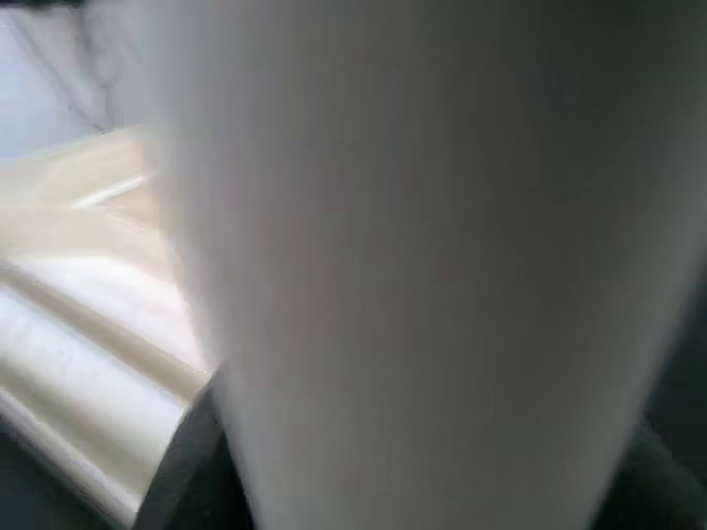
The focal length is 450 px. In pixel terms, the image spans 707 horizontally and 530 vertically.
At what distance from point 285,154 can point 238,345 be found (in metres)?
0.030

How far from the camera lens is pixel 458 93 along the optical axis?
0.046 metres

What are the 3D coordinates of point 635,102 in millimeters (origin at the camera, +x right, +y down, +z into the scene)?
(29, -16, 46)

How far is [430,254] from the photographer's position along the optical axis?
0.165ft

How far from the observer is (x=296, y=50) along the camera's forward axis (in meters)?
0.046

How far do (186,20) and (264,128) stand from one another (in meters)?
0.024

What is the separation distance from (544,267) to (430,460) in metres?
0.030

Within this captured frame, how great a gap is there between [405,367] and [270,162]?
30mm

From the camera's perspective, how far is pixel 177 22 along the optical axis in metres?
0.065

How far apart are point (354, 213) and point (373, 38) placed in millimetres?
19

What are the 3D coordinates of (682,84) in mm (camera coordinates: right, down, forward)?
(35, -19, 47)

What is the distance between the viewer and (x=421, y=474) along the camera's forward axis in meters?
0.061

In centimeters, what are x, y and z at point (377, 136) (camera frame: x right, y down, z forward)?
(0.3, -1.4, 4.9)

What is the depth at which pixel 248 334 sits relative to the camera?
63 millimetres

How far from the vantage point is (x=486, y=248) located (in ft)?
0.162

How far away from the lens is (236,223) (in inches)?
2.28

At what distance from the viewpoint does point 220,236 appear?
0.196 feet
